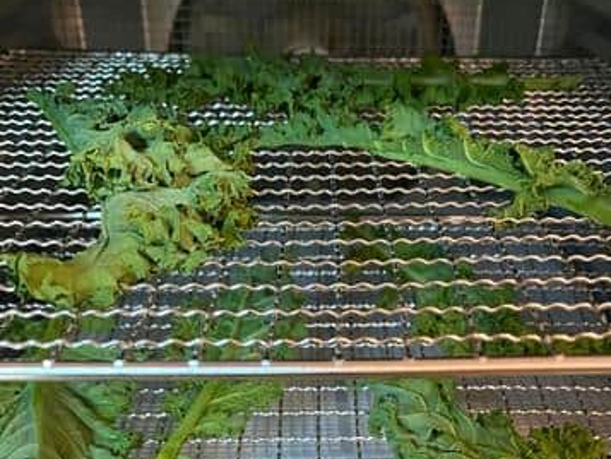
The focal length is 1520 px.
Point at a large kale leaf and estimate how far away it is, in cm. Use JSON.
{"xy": [481, 166], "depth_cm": 91.2}
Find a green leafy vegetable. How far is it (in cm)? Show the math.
Pixel: (326, 86)
Edges: (110, 86), (575, 86)
Span in pixels = 575 - 110 = 465 px
Real span ≈ 32.0 cm
Distance = focal length × real span / span in pixels = 1520 × 32.0 / 465 = 104.6 cm
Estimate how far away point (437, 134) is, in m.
0.94
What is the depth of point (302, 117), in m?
1.00
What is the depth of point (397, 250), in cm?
93.1
